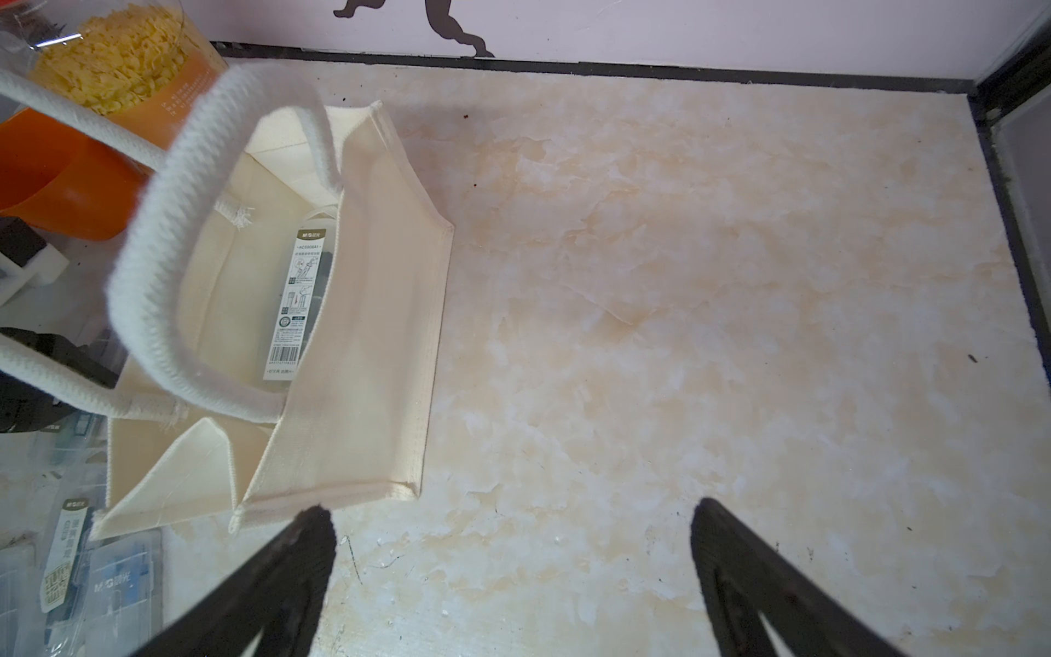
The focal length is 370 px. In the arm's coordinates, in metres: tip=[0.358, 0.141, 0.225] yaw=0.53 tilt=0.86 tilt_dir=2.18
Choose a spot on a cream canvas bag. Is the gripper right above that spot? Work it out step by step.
Cream canvas bag: at (364, 340)
Spot straight below the gripper: (538, 497)
Gap right in the image ≈ -0.107 m
Gap up in the image ≈ 0.087 m
Image right, in the arm's axes = (cos(yaw), sin(yaw)) = (cos(0.53), sin(0.53)) = (0.863, 0.506)
Image up, in the arm's axes = (-sin(yaw), cos(yaw)) = (-0.506, 0.863)
Move = gap right × image right + gap up × image up = -0.107 × (0.863, 0.506) + 0.087 × (-0.506, 0.863) = (-0.136, 0.021) m
Target = tip + move = (0.358, 0.141) + (-0.136, 0.021) = (0.222, 0.162) m
Length of the move = √((-0.136)² + 0.021²) = 0.138 m
Lined up (within 0.02 m)? 0.138 ≥ 0.02, so no
